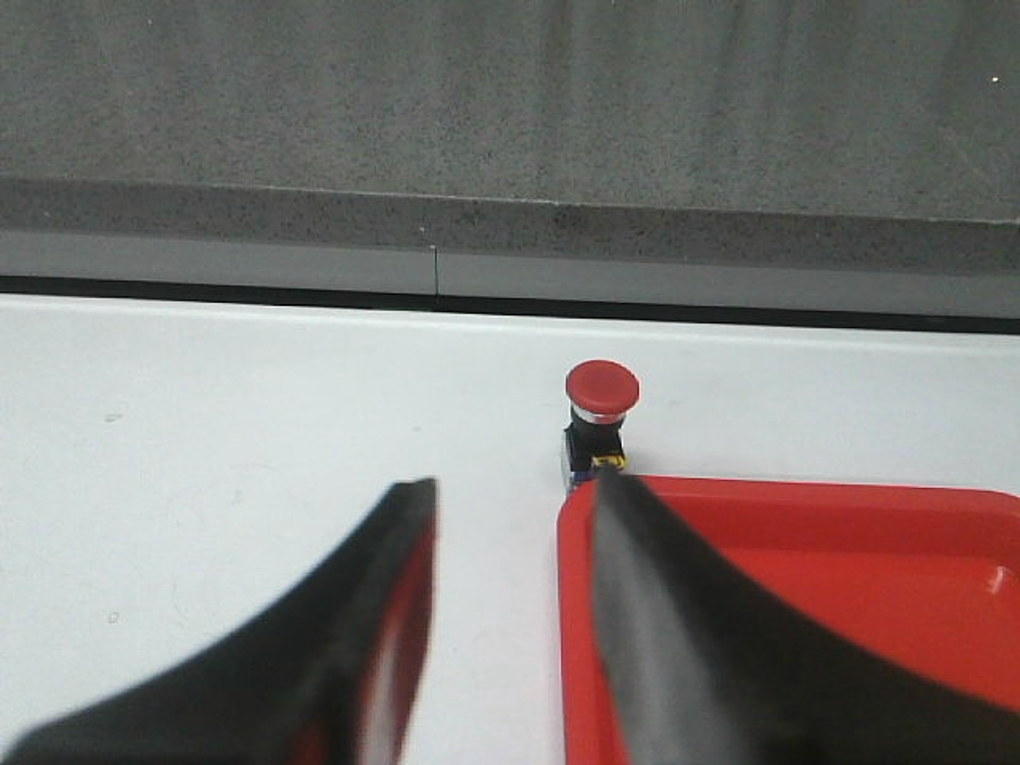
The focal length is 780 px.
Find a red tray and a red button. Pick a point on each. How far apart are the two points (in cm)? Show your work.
Red tray: pixel (904, 569), depth ≈ 40.9 cm
Red button: pixel (600, 386), depth ≈ 40.2 cm
Offset across the image ≈ 18.5 cm
Depth offset = 40.9 - 40.2 = 0.7 cm
Straight-line distance = √(offset across the image² + depth offset²) = √(18.5² + 0.7²) = 18.5 cm
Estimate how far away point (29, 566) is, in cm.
39.5
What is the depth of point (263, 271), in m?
0.56
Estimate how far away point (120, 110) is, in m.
0.58
